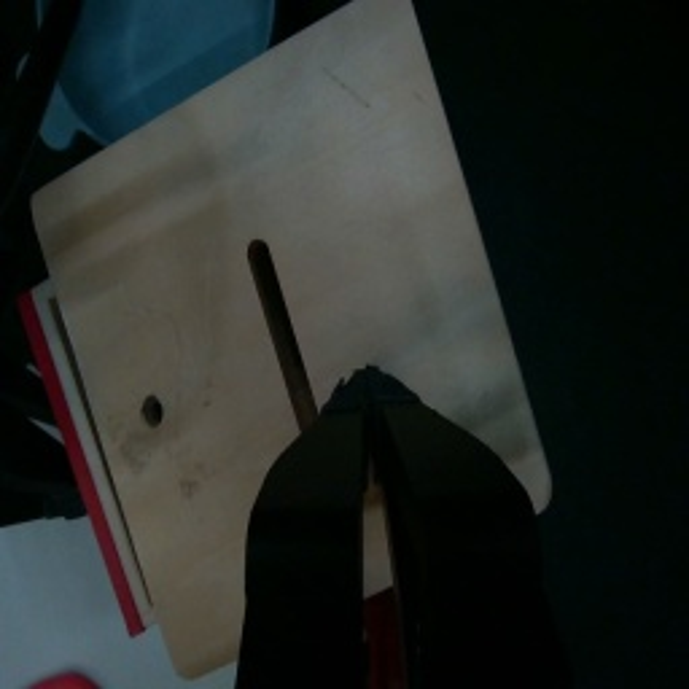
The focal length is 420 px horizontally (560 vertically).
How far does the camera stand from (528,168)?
0.852ft

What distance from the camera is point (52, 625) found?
0.924 ft

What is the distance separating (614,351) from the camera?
262 mm

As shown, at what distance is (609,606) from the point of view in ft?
0.871

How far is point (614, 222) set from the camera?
0.847 feet

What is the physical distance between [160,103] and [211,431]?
0.169 meters

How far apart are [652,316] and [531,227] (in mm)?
86

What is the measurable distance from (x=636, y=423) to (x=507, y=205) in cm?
13.1

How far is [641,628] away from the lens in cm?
26.3

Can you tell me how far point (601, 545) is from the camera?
0.266 meters

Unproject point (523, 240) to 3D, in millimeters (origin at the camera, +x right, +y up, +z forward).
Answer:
(113, 49, 261)

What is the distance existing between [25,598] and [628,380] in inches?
16.14

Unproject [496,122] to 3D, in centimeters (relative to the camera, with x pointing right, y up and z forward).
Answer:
(9.6, 10.4, 25.9)

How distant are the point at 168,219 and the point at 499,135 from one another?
0.208 meters

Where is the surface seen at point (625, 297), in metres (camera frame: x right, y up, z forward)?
(0.177, 0.022, 0.260)

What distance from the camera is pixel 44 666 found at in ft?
0.924

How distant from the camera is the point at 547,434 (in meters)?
0.266

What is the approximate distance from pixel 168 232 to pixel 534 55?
0.236 m
